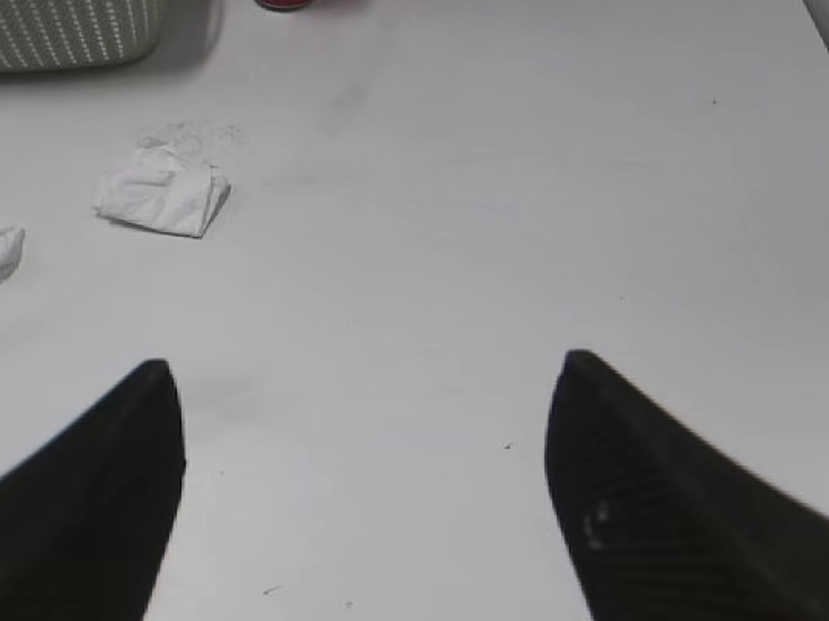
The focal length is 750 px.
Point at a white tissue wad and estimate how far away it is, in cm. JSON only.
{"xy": [169, 192], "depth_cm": 42.5}
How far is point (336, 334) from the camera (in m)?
0.38
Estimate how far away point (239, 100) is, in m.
0.49
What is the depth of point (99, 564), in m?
0.09
